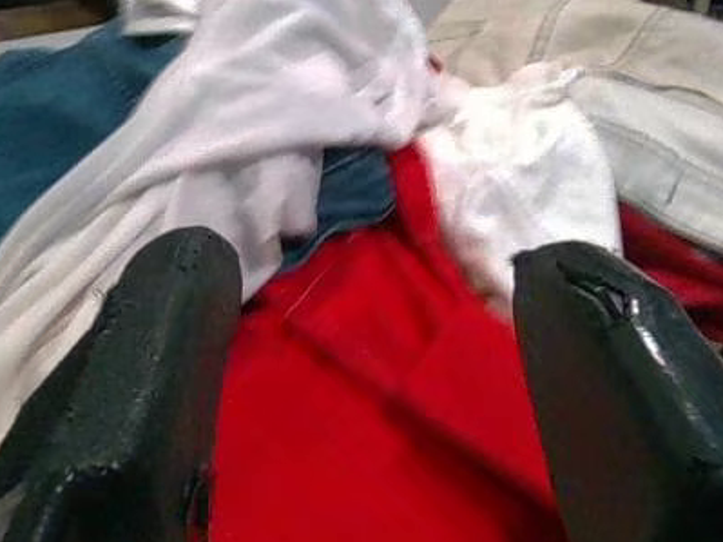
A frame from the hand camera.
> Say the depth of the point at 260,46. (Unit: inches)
Roughly 12.2 inches
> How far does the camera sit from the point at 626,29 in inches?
Roughly 19.1 inches
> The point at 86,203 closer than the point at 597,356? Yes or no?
No
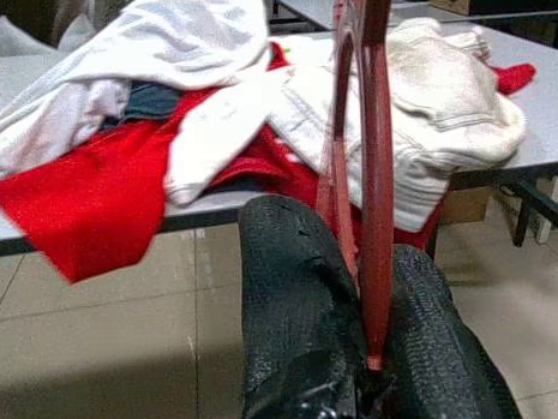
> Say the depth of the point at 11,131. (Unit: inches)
Roughly 17.9 inches
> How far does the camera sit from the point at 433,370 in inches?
Roughly 2.3 inches
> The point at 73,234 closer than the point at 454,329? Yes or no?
No
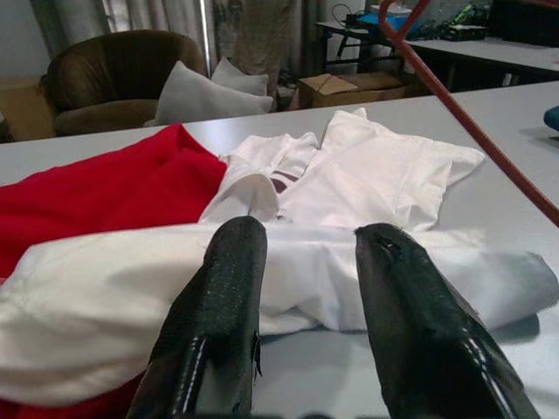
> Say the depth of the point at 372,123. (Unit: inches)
Roughly 21.0 inches
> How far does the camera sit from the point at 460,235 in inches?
Roughly 11.3 inches
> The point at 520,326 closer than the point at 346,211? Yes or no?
Yes
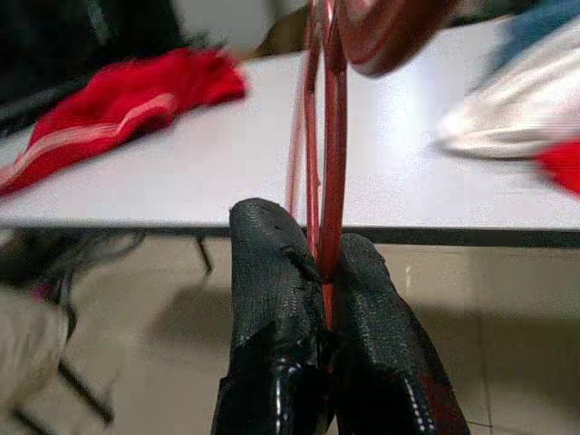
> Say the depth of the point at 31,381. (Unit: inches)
Roughly 25.1 inches
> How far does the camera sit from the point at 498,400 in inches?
Roughly 30.8 inches
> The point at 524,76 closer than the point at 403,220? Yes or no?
No
